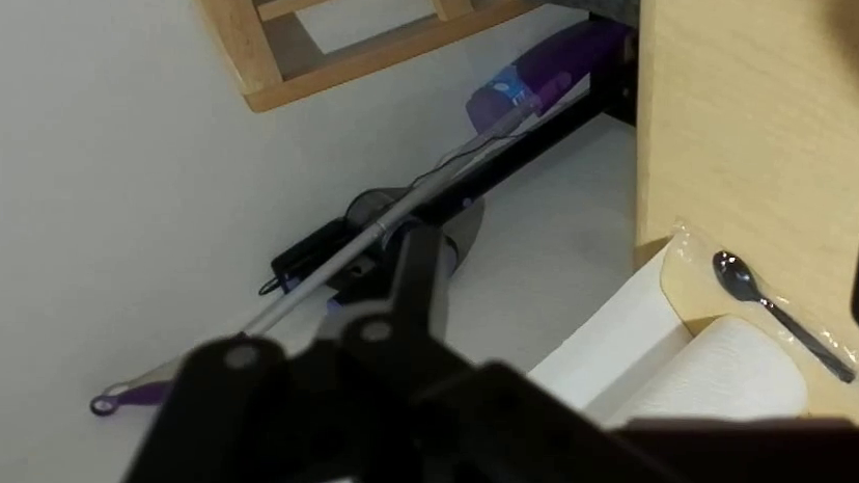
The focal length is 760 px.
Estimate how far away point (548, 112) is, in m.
1.408
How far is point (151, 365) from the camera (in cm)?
118.2
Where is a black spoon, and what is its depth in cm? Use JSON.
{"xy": [728, 266], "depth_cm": 61.4}
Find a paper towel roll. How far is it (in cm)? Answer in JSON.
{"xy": [732, 380], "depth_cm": 60.2}
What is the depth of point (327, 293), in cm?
126.4
